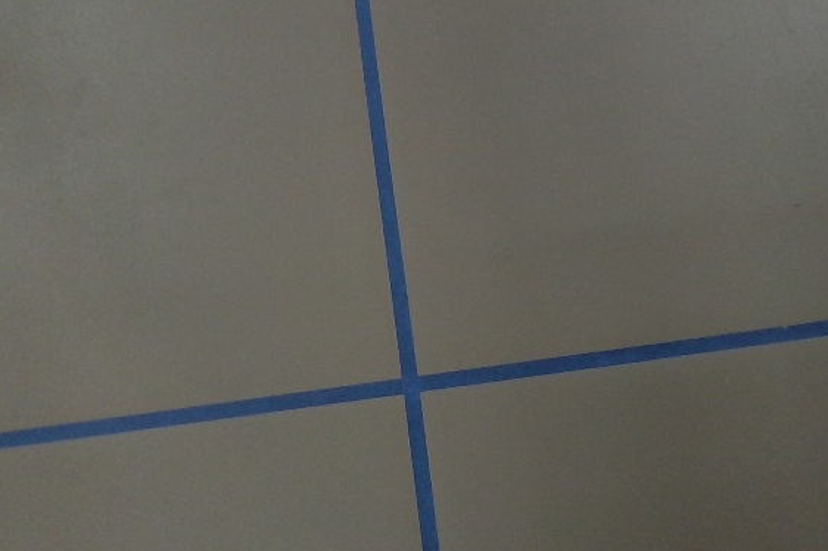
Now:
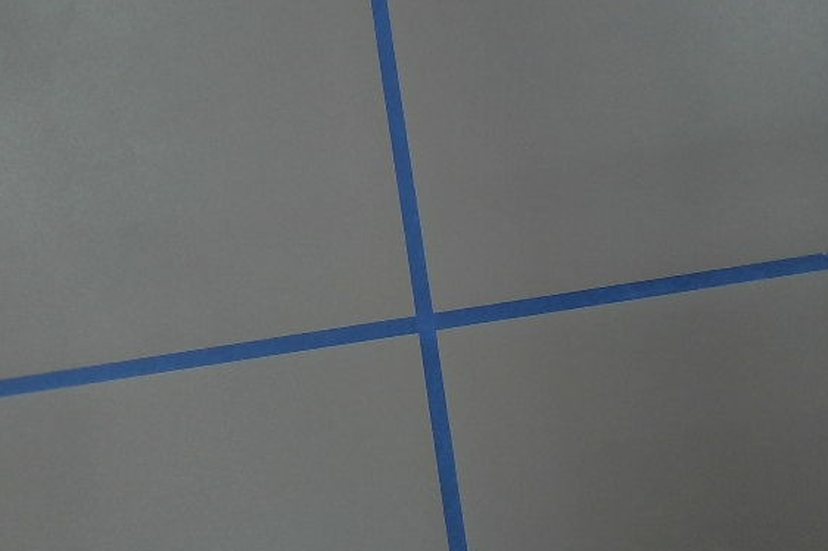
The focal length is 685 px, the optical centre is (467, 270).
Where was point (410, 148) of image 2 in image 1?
[399, 219]
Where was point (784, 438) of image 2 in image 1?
[744, 500]
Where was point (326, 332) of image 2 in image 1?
[316, 392]
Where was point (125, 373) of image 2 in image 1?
[126, 428]
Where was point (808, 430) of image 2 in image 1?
[766, 494]
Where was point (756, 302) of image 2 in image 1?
[720, 371]
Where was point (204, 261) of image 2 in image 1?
[203, 323]
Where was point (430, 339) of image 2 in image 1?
[415, 400]
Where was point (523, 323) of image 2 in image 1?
[502, 387]
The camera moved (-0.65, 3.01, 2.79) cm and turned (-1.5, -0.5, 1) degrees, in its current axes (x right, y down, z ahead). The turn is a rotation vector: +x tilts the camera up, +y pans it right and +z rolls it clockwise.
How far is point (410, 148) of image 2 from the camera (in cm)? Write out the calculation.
In image 1: (399, 219)
Lens distortion: small
With the camera's turn undone = (399, 219) rotated by (1.5, 0.5, -1) degrees = (404, 202)
Shift in y = 202 - 148 = 54 px
Pixels from centre = 202 - 270 = -68 px
Depth = (focal length × move down - pixels from centre × move ahead) / shift = (685 × 3.01 - (-68) × 2.79) / 54 = (2061.85 - (-189.72)) / 54 = 2251.57 / 54 = 41.7 cm
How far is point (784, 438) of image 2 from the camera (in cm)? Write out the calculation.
In image 1: (744, 500)
Lens distortion: small
With the camera's turn undone = (744, 500) rotated by (1.5, 0.5, -1) degrees = (752, 476)
Shift in y = 476 - 438 = 38 px
Pixels from centre = 476 - 270 = 206 px
Depth = (focal length × move down - pixels from centre × move ahead) / shift = (685 × 3.01 - 206 × 2.79) / 38 = (2061.85 - 574.74) / 38 = 1487.11 / 38 = 39.1 cm
